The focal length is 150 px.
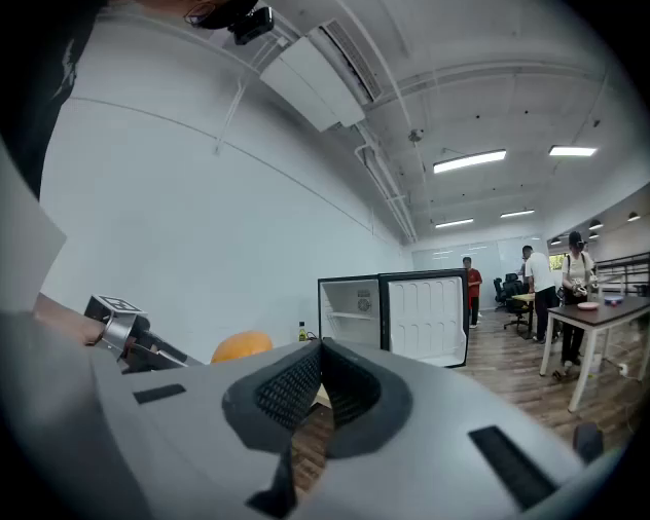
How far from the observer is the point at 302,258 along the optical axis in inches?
48.39

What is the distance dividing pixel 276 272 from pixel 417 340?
88.4 centimetres

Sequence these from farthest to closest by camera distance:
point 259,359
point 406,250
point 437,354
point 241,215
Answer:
point 406,250, point 241,215, point 437,354, point 259,359

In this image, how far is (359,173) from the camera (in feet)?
7.996

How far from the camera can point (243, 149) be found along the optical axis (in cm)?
85.0

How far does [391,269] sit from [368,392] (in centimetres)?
360.4

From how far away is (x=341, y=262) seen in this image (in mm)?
1711

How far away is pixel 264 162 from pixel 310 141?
798mm

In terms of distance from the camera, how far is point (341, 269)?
5.553 ft

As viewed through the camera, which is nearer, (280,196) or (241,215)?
(241,215)

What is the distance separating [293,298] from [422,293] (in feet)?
2.736

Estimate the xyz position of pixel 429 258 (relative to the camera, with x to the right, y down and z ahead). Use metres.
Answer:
(3.343, -0.054, 4.428)

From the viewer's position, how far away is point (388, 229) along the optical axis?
11.758 feet

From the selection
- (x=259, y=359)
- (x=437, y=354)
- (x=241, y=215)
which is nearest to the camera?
(x=259, y=359)

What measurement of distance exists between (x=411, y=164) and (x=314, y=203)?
2.597 meters

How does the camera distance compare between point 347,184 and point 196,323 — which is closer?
point 196,323

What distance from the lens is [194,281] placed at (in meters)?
0.608

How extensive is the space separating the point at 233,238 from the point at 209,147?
1.920 feet

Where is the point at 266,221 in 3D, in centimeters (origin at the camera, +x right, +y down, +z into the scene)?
(-38.9, -25.9, 99.0)

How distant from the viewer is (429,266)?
438.9cm

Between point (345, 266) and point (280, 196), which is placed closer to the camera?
point (280, 196)

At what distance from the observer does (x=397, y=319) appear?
58.8 centimetres

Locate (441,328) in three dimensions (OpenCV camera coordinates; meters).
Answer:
(0.486, 0.285, 0.525)
